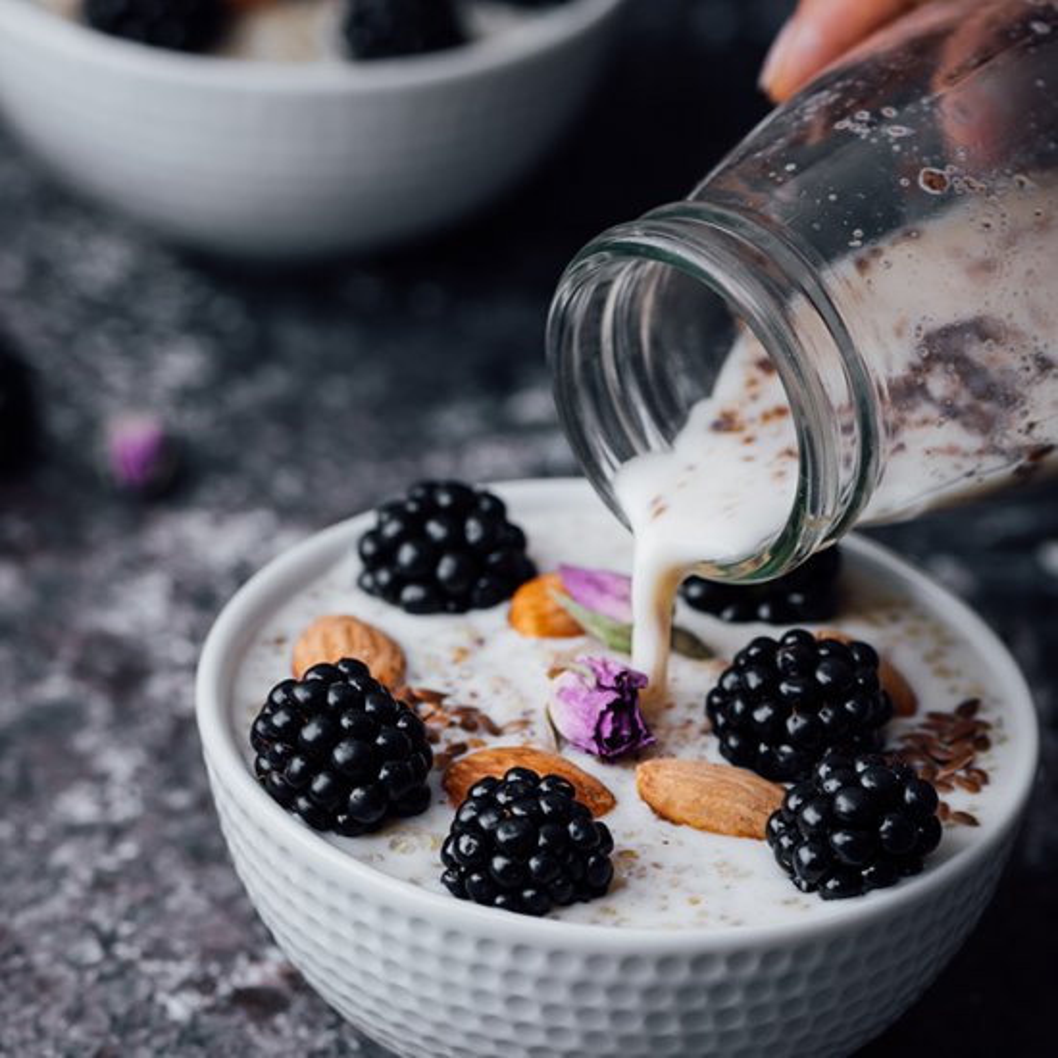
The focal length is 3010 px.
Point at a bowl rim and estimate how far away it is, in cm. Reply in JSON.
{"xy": [547, 928], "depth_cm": 39.5}
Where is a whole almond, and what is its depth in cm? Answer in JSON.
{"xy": [529, 760], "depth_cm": 42.5}
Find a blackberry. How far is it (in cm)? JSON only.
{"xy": [797, 703], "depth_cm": 42.7}
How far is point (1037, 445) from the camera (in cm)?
42.8
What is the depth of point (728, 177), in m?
0.43
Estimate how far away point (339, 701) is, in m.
0.42
